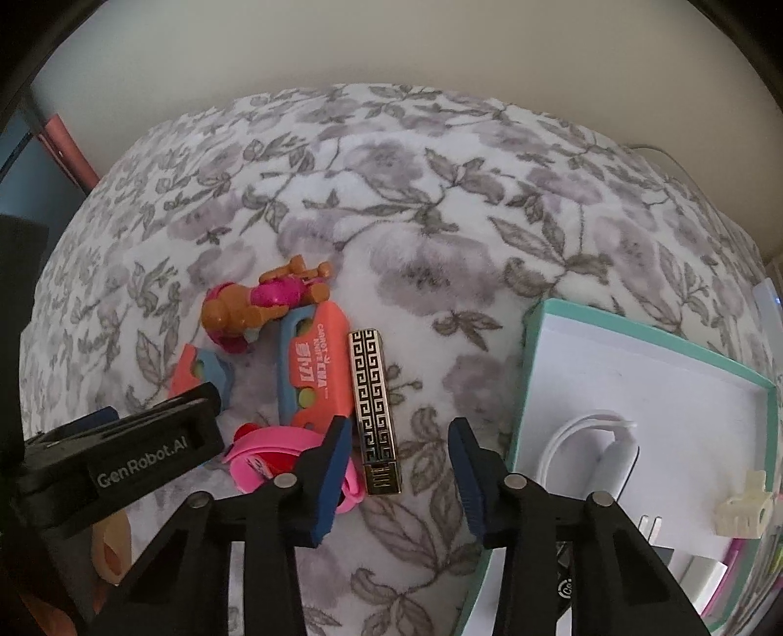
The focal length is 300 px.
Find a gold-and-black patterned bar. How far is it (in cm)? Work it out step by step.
Pixel: (373, 414)
Edges: (356, 414), (390, 410)
Span in pixels = √((390 - 356)² + (414 - 410)²) = 34 px
Physical span ≈ 1.6 cm
Distance = focal length × physical span / span in pixels = 300 × 1.6 / 34 = 14.1 cm
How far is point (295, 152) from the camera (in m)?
0.240
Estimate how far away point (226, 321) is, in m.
0.143
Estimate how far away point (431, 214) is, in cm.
19.8
